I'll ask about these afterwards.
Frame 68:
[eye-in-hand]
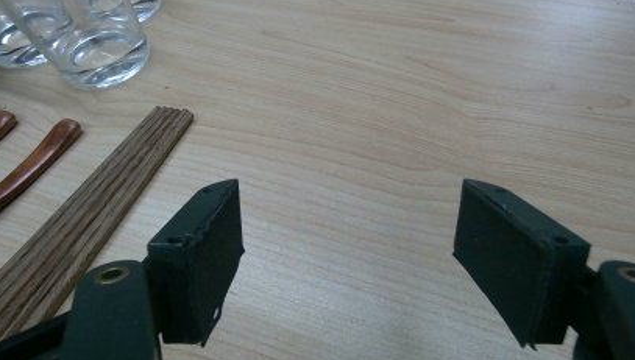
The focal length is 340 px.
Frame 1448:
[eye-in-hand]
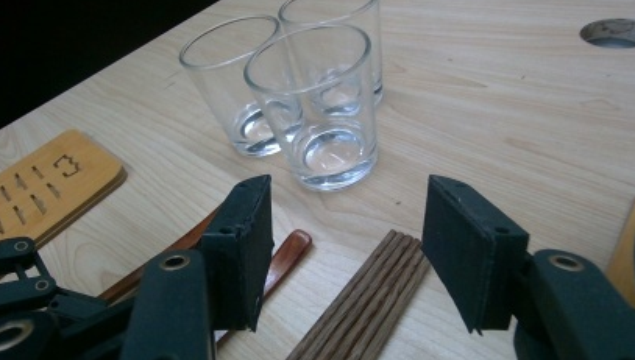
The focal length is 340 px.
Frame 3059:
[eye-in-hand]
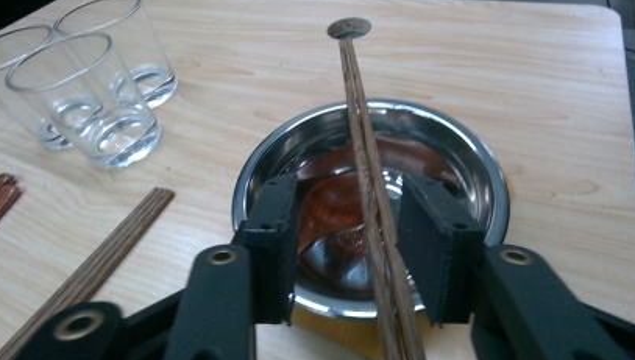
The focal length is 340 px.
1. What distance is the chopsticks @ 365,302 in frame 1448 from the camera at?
Roughly 170 mm.
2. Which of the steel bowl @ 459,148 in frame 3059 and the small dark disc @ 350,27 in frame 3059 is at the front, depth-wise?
The steel bowl.
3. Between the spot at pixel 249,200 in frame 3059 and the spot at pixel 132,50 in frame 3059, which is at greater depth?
The spot at pixel 132,50 in frame 3059.
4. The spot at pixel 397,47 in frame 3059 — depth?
Roughly 337 mm.
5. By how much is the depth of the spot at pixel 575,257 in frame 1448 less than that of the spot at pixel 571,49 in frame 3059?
227 mm.
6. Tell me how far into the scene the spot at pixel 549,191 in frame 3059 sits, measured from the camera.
Roughly 210 mm.
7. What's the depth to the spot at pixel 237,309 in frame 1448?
Roughly 75 mm.
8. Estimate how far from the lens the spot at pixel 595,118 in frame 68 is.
Roughly 202 mm.
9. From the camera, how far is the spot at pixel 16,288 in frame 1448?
Roughly 152 mm.
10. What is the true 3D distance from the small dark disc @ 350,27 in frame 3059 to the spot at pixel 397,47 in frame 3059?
Roughly 70 mm.
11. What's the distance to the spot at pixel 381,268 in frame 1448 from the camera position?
Roughly 181 mm.
